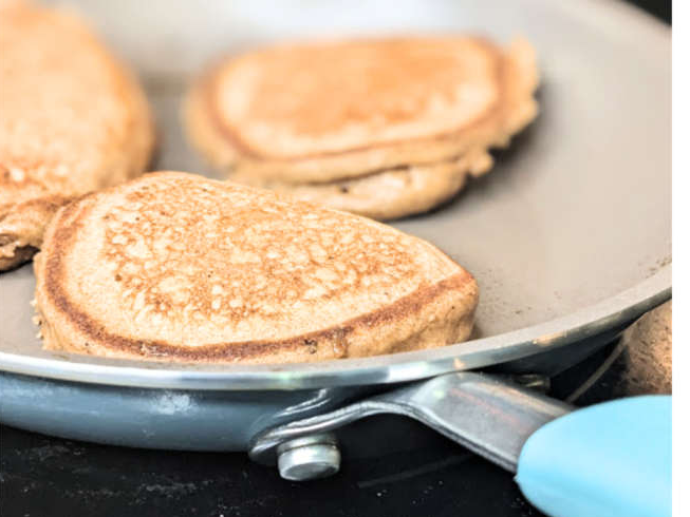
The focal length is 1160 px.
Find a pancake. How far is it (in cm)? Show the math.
Position in the image: (240, 280)
Edges: (37, 264), (478, 295)
Apparent span = √((478 − 37)² + (295 − 264)²) = 442 px
Physical span ≈ 10.2 cm
Depth = focal length × physical span / apparent span = 1160 × 10.2 / 442 = 26.8 cm
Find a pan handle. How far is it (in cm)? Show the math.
Position in the image: (443, 410)
Edges: (256, 439), (570, 407)
Apparent span = √((570 − 256)² + (439 − 407)²) = 316 px
Physical span ≈ 6.4 cm
Depth = focal length × physical span / apparent span = 1160 × 6.4 / 316 = 23.5 cm
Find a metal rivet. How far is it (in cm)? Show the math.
Position in the image: (309, 458)
Edges: (278, 464), (338, 452)
Apparent span = √((338 − 278)² + (464 − 452)²) = 61 px
Physical span ≈ 1.3 cm
Depth = focal length × physical span / apparent span = 1160 × 1.3 / 61 = 24.7 cm
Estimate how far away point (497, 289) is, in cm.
30.8
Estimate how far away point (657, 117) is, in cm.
36.5
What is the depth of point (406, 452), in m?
0.27
